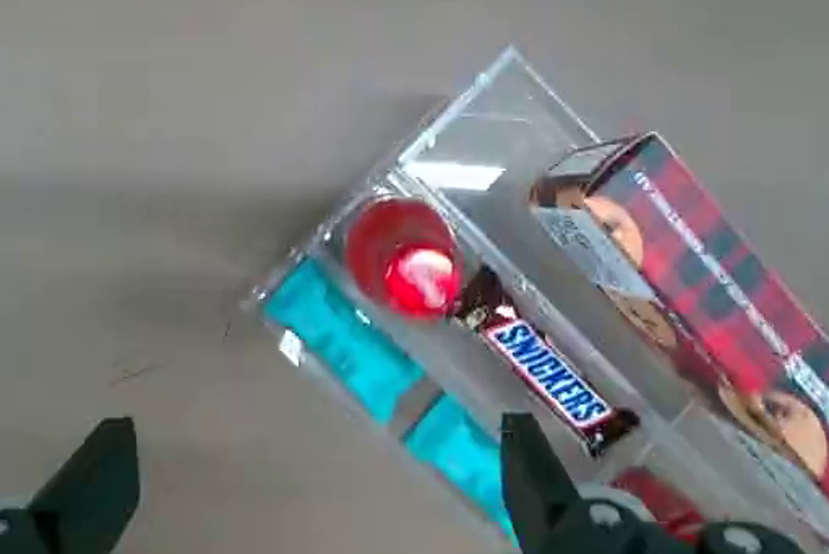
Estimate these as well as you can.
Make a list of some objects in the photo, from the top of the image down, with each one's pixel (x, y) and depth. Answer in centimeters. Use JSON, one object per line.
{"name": "red plastic cup", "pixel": [399, 252], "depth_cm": 21.9}
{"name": "Snickers candy bar", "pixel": [484, 307], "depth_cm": 38.6}

